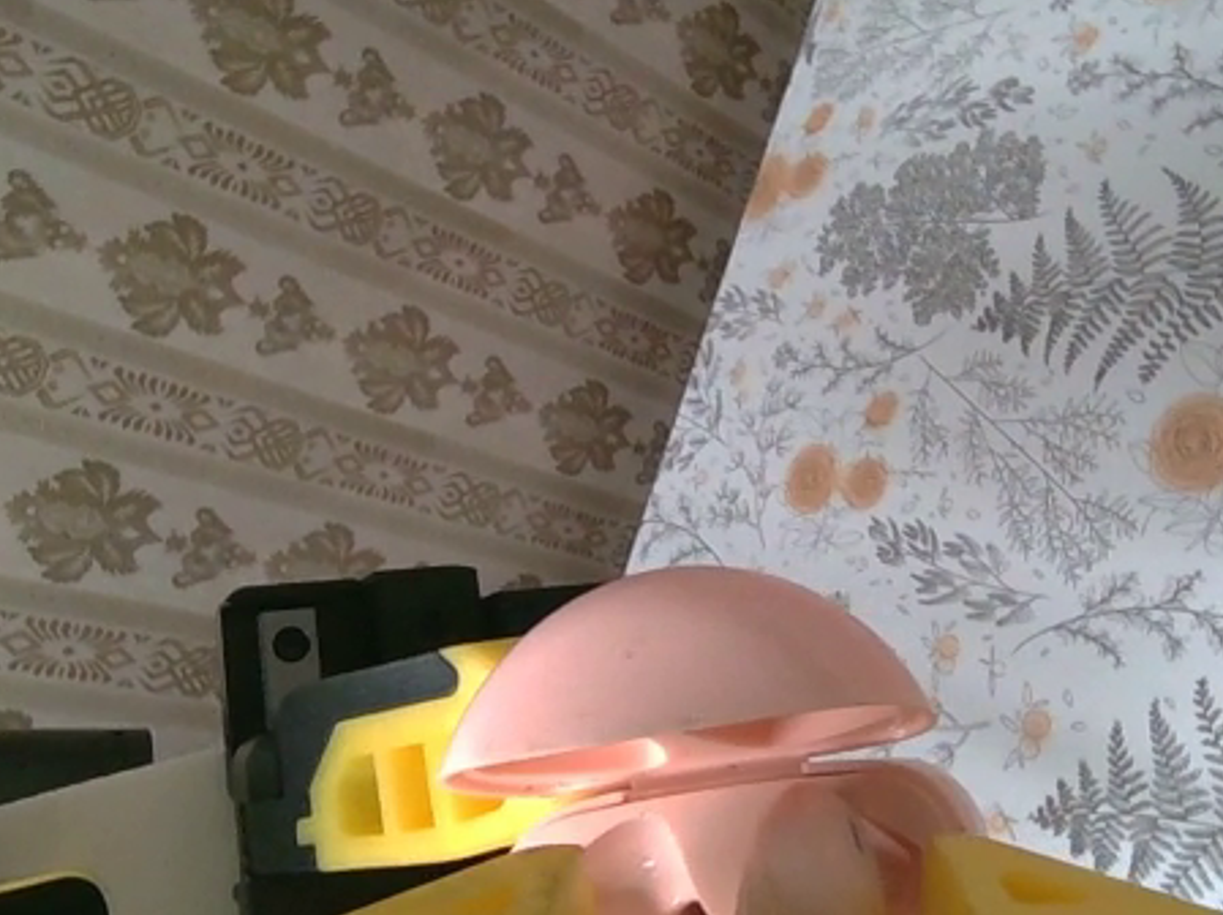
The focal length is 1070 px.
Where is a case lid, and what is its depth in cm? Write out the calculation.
Position in the image: (685, 673)
Edge pixels: (478, 696), (895, 655)
Apparent size = √((895 - 478)² + (696 - 655)²) = 419 px
Physical size ≈ 3.9 cm
Depth = focal length · physical size / apparent size = 1070 · 3.9 / 419 = 10.0 cm
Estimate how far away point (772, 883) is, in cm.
9.2
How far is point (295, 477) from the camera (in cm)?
63.5
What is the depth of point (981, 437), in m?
0.50
